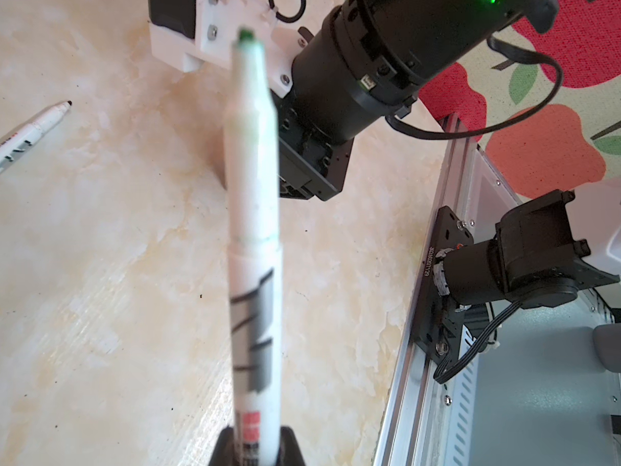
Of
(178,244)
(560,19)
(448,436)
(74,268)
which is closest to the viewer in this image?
(74,268)

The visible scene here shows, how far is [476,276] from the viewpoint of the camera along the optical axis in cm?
40.5

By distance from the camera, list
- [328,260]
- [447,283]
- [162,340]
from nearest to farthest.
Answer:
[162,340]
[328,260]
[447,283]

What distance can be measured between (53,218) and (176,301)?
9.1cm

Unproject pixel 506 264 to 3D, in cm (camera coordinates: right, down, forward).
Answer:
(19.0, 3.0, 37.8)

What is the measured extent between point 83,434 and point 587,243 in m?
0.401

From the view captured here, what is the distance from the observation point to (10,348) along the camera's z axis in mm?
157

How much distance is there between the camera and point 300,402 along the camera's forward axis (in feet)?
0.881

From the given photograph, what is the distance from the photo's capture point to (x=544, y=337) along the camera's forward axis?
0.597m

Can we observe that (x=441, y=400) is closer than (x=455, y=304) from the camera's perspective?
Yes

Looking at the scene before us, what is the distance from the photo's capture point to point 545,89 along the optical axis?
0.580 m

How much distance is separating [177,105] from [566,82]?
0.559 m

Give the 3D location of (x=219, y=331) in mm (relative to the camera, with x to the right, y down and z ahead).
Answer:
(-68, 67, 240)

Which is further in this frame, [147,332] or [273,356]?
[147,332]

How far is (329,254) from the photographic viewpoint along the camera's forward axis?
0.339 meters

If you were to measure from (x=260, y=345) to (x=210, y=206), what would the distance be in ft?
0.705

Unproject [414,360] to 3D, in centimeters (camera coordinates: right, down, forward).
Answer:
(10.4, 12.4, 37.5)

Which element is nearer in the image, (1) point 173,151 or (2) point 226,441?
(2) point 226,441

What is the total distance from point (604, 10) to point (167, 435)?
2.149ft

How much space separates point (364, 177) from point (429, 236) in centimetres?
12.1

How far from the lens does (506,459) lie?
1.410 ft

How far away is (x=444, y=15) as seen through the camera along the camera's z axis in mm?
162

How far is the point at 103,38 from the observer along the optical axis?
245 mm
